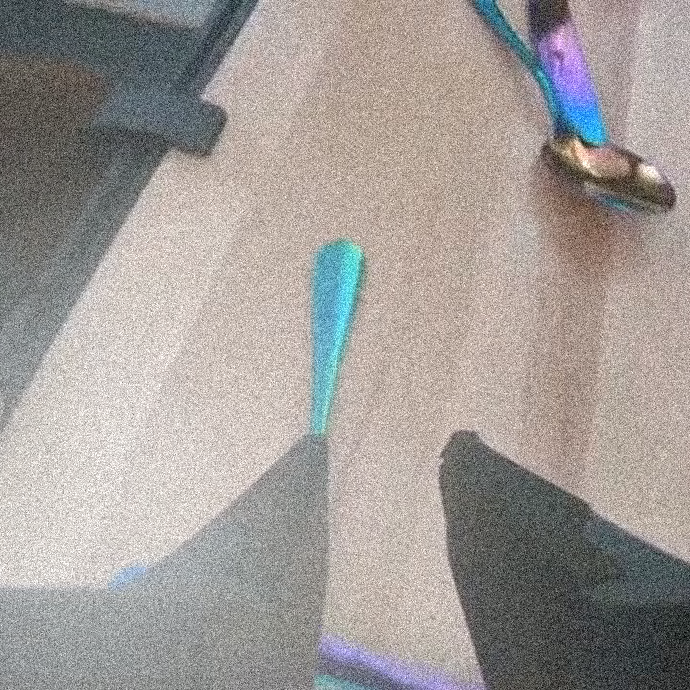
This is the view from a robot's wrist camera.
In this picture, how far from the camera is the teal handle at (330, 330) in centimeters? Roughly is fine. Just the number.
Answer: 22
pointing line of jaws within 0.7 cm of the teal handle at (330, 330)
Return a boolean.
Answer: false
